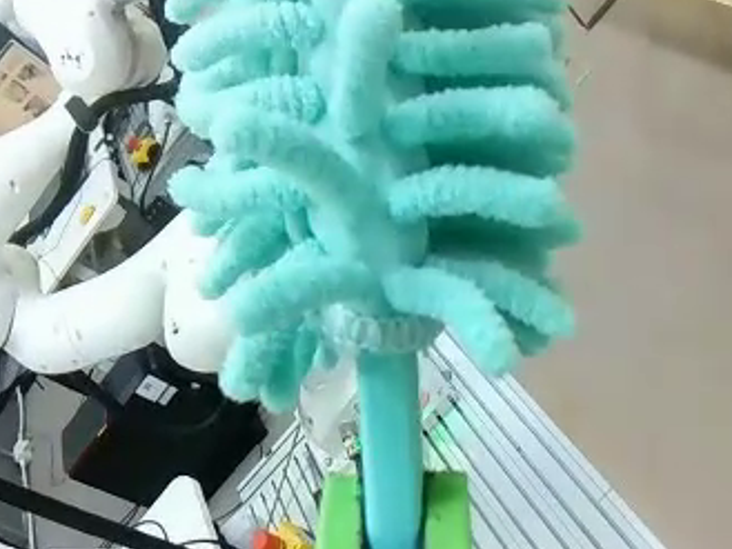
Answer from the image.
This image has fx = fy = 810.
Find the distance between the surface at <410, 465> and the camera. About 12.2 centimetres.
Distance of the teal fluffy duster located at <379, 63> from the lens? About 10.6 centimetres.
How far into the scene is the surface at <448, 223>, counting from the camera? About 11.4 centimetres.
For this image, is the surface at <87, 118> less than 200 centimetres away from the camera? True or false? True.
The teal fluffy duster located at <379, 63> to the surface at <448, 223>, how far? About 2.5 centimetres.
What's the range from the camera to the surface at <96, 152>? About 270.0 centimetres.
